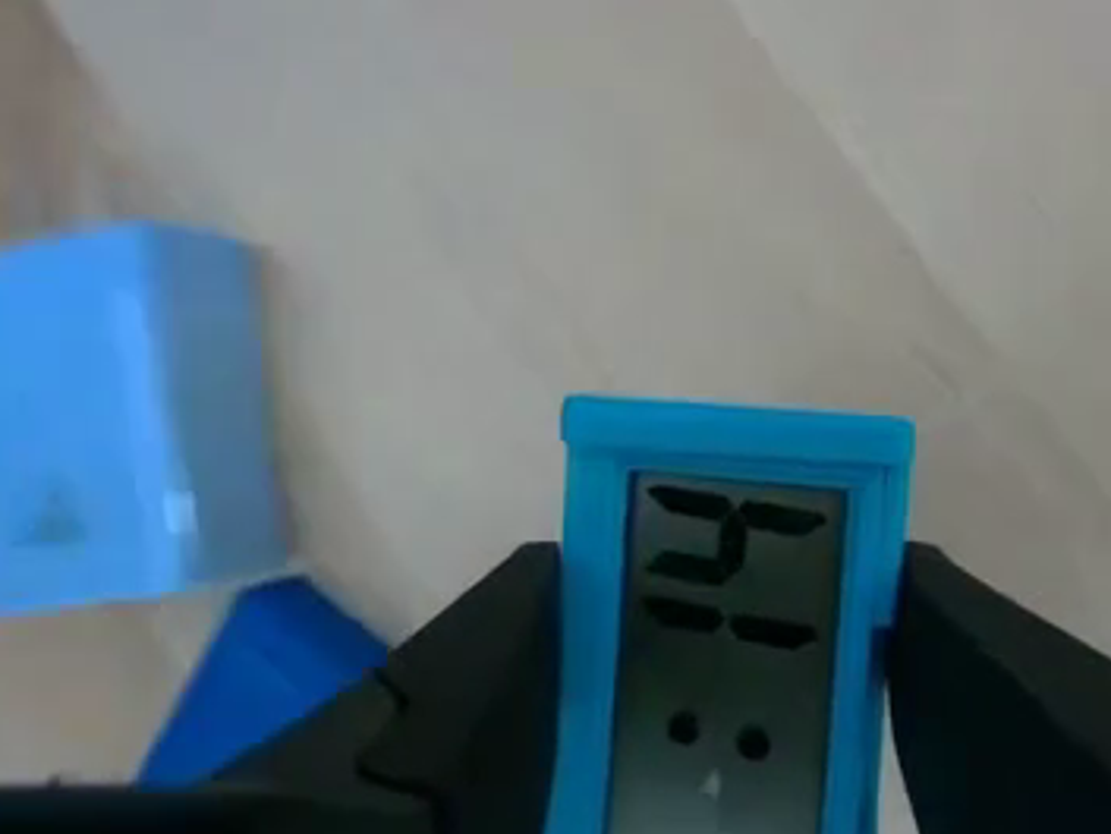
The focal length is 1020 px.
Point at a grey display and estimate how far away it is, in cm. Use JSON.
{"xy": [738, 687], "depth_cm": 9.9}
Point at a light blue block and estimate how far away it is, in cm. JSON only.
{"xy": [95, 451], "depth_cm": 15.0}
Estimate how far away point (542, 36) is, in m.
0.156
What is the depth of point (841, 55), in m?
0.144
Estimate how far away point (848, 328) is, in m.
0.144
